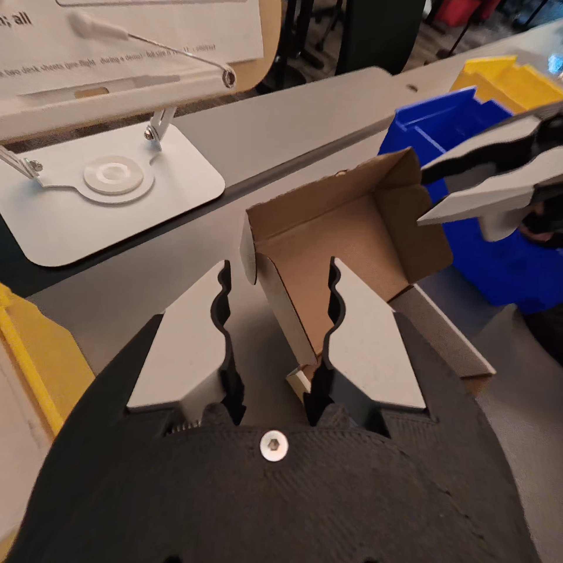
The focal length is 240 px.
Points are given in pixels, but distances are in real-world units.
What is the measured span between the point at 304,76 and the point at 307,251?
7.707 ft

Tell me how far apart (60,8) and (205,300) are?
7.22 inches

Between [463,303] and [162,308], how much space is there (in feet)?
1.22

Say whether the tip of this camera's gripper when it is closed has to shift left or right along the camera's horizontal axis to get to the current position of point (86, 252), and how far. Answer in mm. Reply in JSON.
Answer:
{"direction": "left", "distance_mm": 201}

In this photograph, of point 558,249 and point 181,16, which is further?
point 558,249

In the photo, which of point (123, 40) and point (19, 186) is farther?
point (19, 186)

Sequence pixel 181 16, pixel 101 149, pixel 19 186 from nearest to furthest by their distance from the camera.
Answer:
pixel 181 16 → pixel 19 186 → pixel 101 149

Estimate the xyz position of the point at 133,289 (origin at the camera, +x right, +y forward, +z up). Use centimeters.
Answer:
(-15.1, 24.1, -0.9)

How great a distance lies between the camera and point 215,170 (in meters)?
0.33

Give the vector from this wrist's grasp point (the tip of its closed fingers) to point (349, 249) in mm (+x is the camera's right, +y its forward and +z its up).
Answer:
(62, 61, 15)

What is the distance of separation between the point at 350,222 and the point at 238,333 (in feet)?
0.51

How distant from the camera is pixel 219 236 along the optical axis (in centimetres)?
28.8

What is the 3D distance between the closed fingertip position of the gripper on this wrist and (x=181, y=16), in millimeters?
180

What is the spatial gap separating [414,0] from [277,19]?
916 mm

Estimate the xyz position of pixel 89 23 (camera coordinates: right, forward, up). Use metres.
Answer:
(-0.110, 0.136, 0.149)

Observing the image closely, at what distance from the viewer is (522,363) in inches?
11.53

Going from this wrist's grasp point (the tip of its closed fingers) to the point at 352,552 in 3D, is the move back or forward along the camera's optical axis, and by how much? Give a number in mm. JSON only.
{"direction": "back", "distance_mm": 115}

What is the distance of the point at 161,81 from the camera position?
16.8 cm

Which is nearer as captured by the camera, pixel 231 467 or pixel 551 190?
pixel 231 467

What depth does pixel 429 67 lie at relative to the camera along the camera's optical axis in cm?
71.9

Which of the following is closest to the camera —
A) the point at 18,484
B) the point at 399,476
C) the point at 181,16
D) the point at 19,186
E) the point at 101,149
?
the point at 399,476

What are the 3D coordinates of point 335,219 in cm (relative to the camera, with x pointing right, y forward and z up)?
(4.8, 20.8, 5.4)

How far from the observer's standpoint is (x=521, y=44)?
1.00 meters

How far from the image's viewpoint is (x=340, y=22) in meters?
2.53

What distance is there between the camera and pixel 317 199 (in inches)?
6.78

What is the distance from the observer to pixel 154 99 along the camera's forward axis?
164 millimetres

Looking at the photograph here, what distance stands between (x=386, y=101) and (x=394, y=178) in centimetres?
45.4
